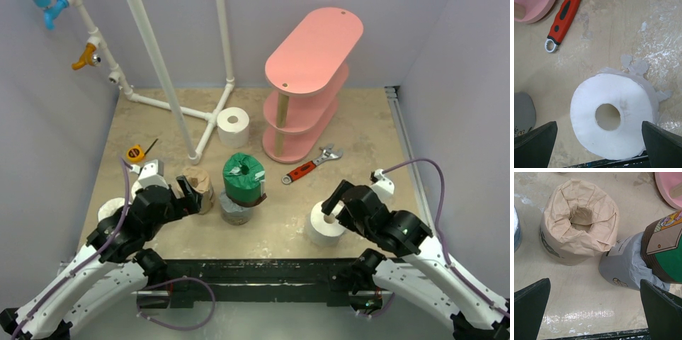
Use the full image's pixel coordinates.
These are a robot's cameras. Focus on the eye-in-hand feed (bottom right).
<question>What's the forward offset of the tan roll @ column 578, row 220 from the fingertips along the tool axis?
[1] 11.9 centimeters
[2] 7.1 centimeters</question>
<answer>[1]</answer>
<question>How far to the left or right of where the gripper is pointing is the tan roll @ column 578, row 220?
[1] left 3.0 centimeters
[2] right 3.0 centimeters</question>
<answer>[1]</answer>
